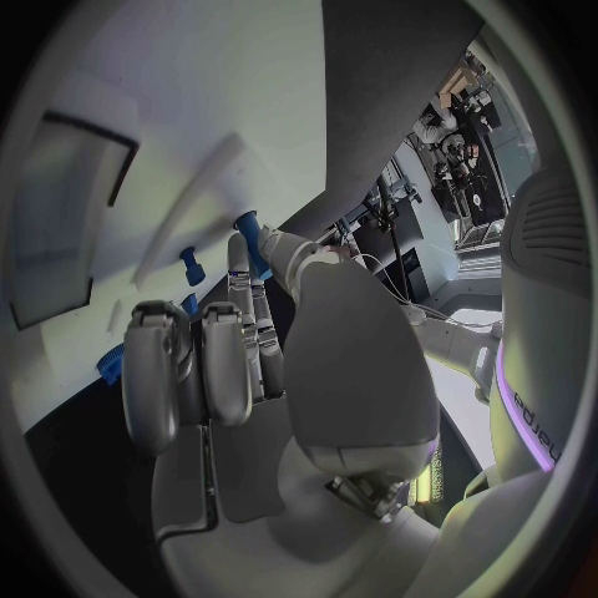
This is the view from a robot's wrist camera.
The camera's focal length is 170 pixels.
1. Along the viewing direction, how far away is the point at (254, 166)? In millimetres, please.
~84 mm
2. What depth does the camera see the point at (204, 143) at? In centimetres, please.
~5.2 cm
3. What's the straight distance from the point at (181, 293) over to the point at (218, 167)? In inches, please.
~5.2 in
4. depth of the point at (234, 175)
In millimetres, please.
~77 mm
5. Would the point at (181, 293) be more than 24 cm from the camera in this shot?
no
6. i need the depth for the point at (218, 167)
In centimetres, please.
~6.6 cm
